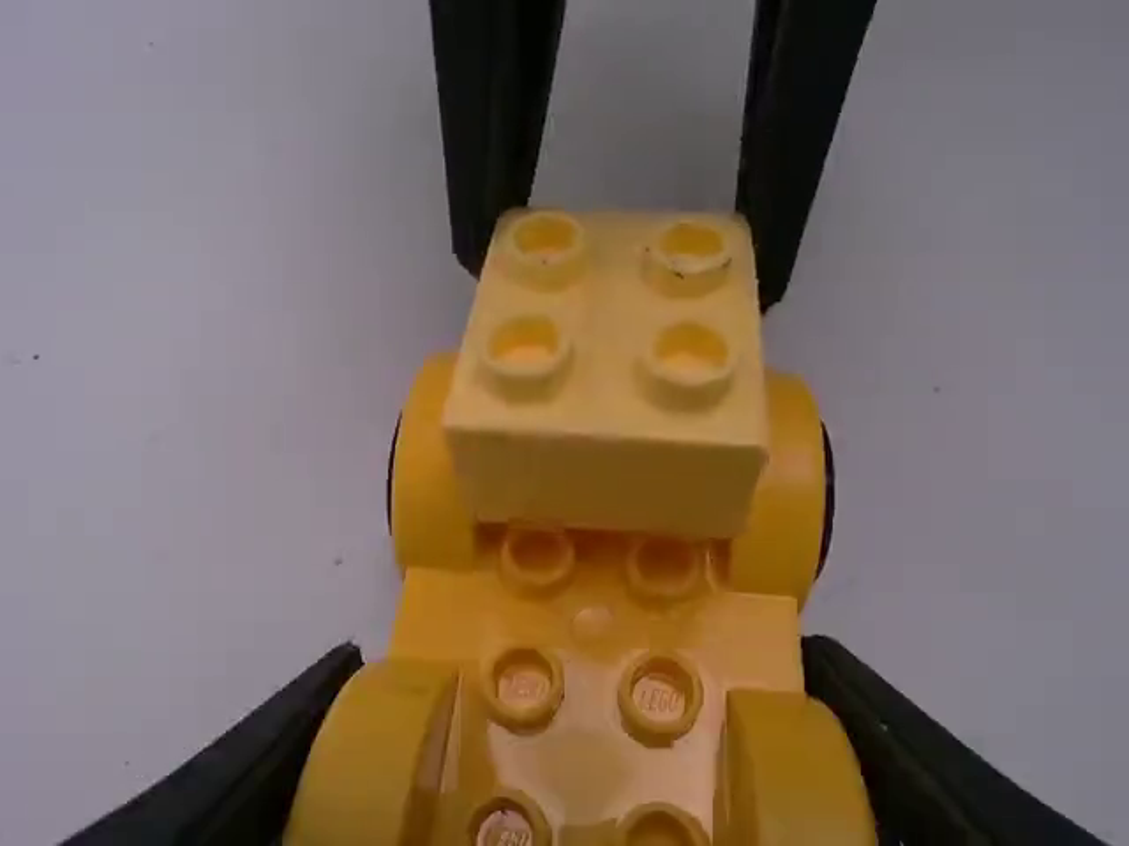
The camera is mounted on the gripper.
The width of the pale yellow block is 3.3 cm.
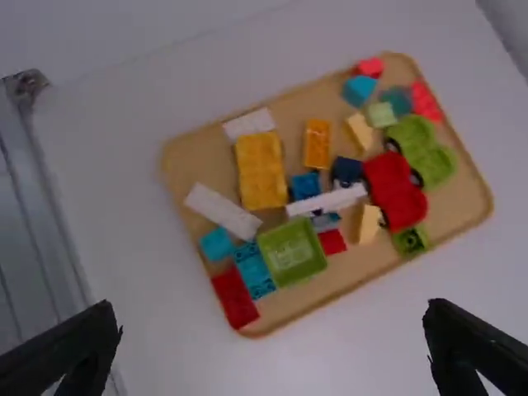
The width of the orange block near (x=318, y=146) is 3.6 cm.
